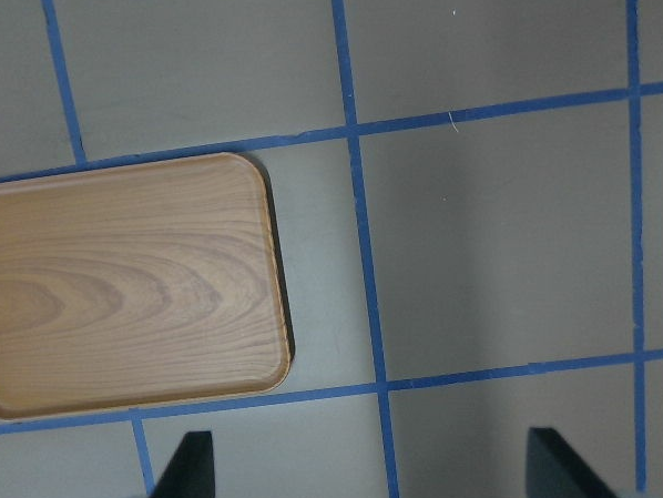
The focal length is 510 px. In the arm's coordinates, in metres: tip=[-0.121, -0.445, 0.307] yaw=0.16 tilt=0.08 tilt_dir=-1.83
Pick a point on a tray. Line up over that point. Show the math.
Tray: pixel (125, 284)
Going straight down, the gripper lands at: (351, 260)
Error right in the picture ≈ -0.209 m
Error up in the picture ≈ -0.020 m
Picture right, in the arm's axes = (cos(yaw), sin(yaw)) = (cos(0.16), sin(0.16)) = (0.987, 0.159)
Picture up, in the arm's axes = (-sin(yaw), cos(yaw)) = (-0.159, 0.987)
Move = error right · picture right + error up · picture up = -0.209 · (0.987, 0.159) + (-0.020) · (-0.159, 0.987) = (-0.203, -0.053) m
Goal = tip + move = (-0.121, -0.445) + (-0.203, -0.053) = (-0.324, -0.498) m
Distance to move = √((-0.203)² + (-0.053)²) = 0.210 m
Lined up before moving (within 0.02 m)? 0.210 ≥ 0.02, so no
